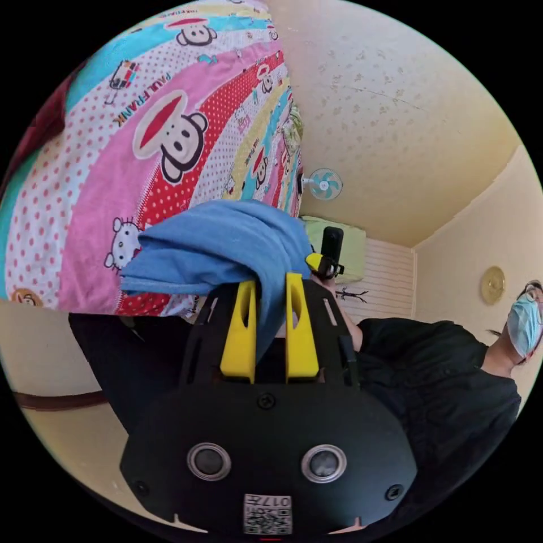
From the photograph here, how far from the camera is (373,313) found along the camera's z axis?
2.512 metres

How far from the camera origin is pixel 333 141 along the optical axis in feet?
3.741

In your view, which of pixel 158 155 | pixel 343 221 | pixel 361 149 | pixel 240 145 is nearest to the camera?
pixel 158 155

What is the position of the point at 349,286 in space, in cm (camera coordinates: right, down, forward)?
(134.8, 17.1, 261.9)

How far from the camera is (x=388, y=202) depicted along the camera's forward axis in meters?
1.686

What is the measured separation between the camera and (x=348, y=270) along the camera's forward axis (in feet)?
7.898

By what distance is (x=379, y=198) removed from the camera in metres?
1.690

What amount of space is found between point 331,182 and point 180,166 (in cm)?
159.3

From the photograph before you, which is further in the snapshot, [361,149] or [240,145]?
[361,149]

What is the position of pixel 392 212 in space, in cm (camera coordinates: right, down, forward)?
(175.6, -93.7, 184.2)

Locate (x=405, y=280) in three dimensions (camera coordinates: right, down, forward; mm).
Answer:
(2565, 68, 2472)

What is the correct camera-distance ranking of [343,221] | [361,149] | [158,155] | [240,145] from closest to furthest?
[158,155] → [240,145] → [361,149] → [343,221]

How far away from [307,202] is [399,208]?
1371mm

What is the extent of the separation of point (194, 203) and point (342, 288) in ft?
8.812

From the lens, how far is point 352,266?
2.422 meters

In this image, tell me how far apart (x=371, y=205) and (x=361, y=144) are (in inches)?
40.06

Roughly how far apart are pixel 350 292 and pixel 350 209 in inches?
54.38

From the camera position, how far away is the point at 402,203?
63.04 inches

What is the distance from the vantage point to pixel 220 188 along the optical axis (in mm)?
395

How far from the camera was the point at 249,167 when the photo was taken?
52.5 cm

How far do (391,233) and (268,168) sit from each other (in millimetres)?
2685

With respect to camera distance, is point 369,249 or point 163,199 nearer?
point 163,199
